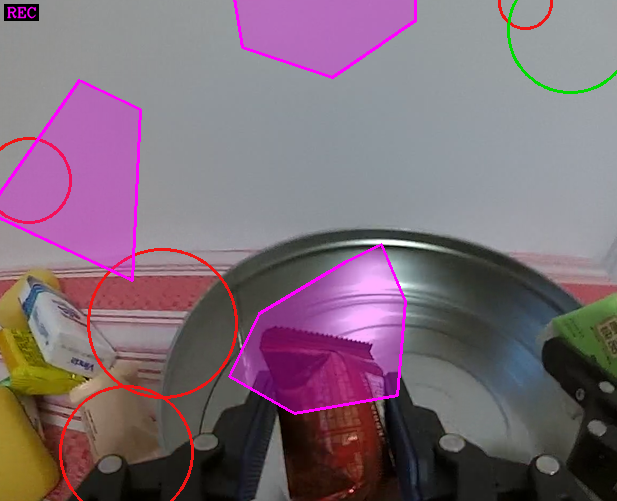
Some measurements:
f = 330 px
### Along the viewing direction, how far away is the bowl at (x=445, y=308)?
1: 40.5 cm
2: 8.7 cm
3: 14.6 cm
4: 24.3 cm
4

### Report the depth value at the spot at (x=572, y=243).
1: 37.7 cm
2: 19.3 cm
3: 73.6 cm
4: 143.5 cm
1

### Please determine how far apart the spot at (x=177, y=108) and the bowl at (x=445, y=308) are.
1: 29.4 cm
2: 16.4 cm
1

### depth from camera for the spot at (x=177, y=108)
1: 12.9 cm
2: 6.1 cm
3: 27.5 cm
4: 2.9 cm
3

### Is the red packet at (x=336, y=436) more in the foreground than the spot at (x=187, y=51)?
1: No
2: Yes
2

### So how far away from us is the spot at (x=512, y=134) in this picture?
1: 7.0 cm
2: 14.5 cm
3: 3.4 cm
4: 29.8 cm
4

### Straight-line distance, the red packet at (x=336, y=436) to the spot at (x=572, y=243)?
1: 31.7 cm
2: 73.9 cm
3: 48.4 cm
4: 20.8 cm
3

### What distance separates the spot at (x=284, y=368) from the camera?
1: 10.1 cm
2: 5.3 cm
1

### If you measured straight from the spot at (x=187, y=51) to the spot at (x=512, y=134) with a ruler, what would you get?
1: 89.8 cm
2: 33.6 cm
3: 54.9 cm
2

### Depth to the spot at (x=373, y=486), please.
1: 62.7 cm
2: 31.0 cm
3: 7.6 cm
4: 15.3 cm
3

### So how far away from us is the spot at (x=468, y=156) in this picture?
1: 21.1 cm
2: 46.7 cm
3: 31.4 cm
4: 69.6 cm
3

